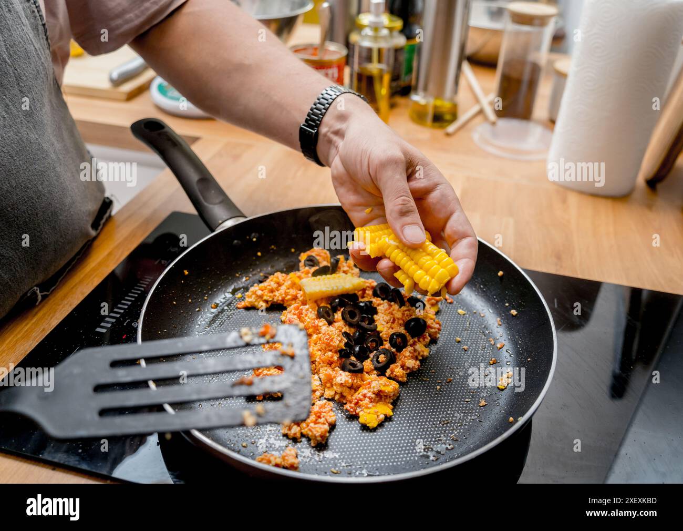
1. Give your best guess for how wide the frying pan near (x=428, y=392) is.
approx. 26.3 centimeters
